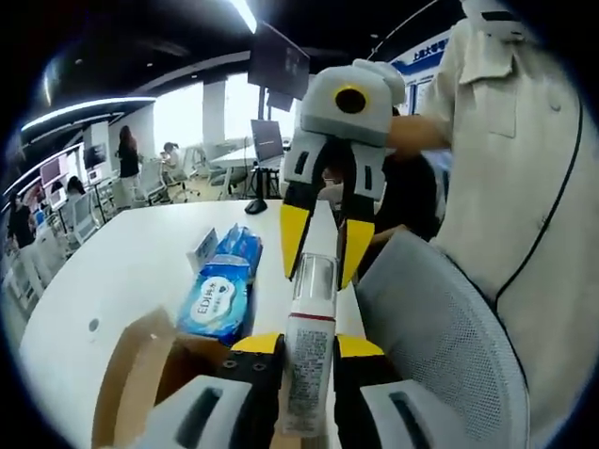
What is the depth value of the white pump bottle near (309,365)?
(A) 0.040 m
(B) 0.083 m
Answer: B
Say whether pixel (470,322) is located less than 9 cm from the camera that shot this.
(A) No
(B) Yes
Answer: A
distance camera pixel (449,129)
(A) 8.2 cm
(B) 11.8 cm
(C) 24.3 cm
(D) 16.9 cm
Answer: C
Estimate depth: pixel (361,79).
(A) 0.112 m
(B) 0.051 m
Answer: A
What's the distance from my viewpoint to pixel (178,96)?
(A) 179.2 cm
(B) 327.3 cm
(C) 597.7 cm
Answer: B
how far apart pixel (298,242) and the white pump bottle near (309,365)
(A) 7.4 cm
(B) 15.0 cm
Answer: A
